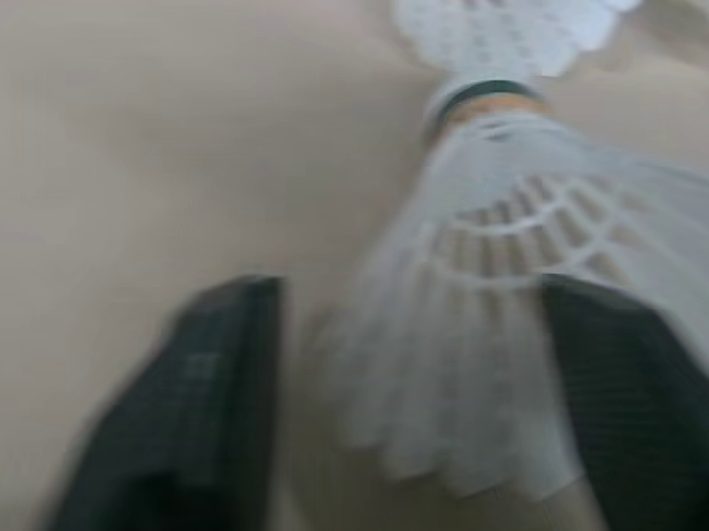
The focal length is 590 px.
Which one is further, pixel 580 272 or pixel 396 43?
pixel 396 43

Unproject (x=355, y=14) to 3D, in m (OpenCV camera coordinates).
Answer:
(0.000, -0.070, 0.158)

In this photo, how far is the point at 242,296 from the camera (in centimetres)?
8.1

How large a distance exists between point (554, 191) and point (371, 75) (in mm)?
56

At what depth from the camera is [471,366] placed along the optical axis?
104 mm

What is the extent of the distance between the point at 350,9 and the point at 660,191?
0.309ft

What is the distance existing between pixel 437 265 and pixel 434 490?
0.137ft

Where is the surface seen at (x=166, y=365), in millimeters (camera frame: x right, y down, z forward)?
(-22, 12, 68)

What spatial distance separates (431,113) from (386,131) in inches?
0.43

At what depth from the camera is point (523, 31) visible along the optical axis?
0.146 m

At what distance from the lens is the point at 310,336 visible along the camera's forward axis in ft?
0.337

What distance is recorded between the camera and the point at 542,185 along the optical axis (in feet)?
0.399

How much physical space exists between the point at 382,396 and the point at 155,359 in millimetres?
43

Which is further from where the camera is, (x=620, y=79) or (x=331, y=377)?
(x=620, y=79)

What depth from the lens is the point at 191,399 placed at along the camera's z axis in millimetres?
63

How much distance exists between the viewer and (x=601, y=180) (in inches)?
4.76

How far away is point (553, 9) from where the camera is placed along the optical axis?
5.65 inches

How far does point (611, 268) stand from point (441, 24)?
0.081 meters

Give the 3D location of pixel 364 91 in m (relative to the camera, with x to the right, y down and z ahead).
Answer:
(0.002, -0.043, 0.142)

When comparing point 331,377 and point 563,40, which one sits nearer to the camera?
point 331,377

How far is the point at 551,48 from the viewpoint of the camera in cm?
14.2
